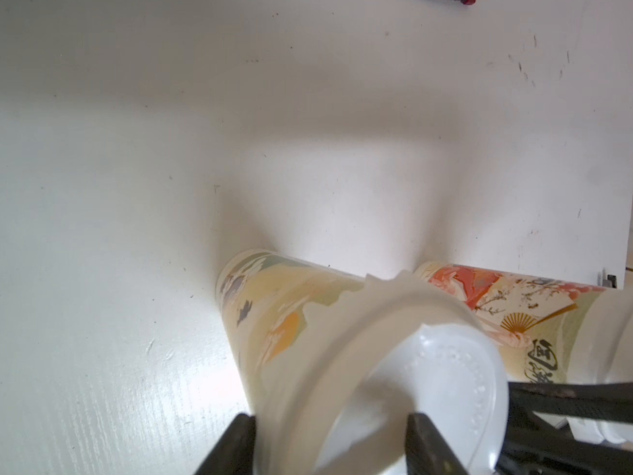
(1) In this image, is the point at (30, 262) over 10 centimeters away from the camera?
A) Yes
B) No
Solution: A
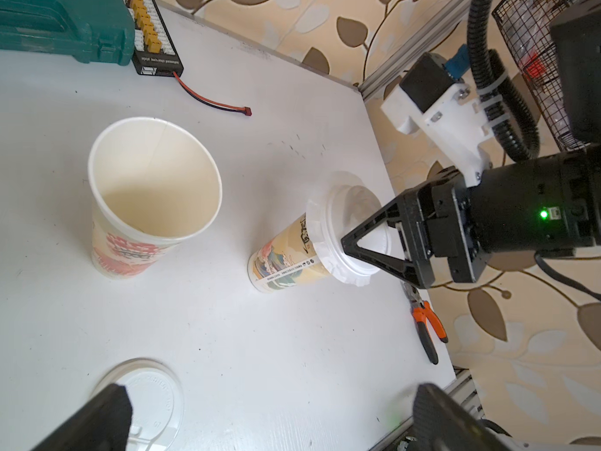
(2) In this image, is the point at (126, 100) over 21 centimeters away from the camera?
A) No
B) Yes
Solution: B
